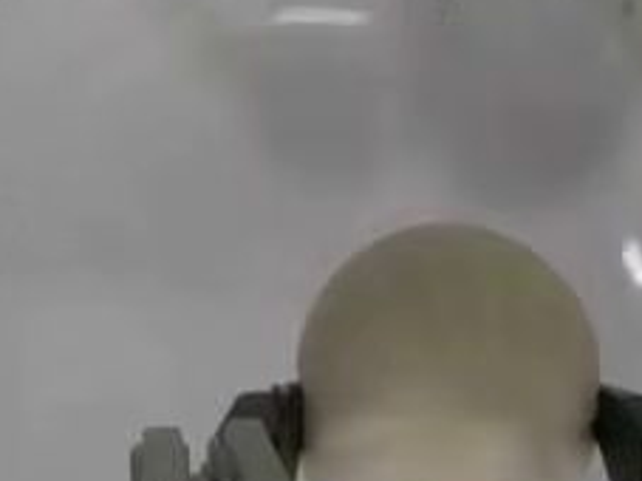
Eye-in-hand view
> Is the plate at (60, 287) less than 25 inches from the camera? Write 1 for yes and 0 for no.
1
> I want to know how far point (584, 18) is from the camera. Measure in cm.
32.9 centimeters
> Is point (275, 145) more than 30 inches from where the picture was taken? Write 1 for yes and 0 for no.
0
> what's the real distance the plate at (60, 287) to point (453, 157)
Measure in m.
0.138 meters
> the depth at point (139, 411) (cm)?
31.5 centimeters
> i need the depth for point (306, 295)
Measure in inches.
12.7 inches
